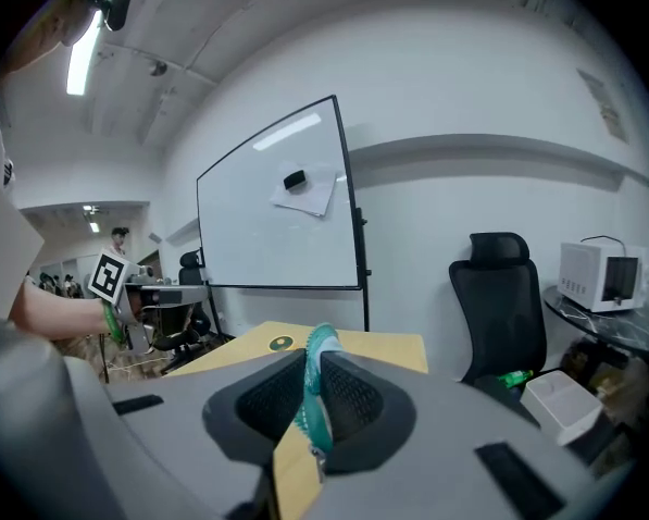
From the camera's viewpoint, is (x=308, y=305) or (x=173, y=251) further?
(x=173, y=251)

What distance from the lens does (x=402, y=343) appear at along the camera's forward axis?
398mm

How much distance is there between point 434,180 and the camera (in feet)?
2.389

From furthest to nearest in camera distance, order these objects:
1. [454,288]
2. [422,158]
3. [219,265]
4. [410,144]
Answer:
[219,265]
[422,158]
[410,144]
[454,288]

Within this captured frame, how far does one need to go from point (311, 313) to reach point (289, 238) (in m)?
0.594

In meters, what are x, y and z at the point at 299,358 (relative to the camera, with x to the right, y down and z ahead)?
(-0.016, 0.063, 0.094)

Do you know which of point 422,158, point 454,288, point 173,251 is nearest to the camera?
point 454,288

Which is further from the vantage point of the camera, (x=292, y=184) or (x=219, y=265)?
(x=219, y=265)

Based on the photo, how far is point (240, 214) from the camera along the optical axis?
2.851 feet

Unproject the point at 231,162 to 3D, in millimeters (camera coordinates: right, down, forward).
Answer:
(-578, -620, 861)

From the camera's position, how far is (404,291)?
33.79 inches

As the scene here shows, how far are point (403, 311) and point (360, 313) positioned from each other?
25.9 cm

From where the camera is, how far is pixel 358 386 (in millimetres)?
64

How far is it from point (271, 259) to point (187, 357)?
1.387 meters

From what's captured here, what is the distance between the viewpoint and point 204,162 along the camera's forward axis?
4.034ft

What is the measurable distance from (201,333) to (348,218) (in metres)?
1.634

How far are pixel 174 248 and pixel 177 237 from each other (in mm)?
305

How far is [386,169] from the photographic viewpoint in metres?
0.817

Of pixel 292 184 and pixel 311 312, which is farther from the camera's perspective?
pixel 311 312

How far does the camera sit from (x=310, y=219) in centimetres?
70.5

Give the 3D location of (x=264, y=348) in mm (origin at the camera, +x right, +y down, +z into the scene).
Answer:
(-184, 274, 447)

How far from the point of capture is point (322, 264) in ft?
2.334

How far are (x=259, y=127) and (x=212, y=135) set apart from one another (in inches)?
27.26
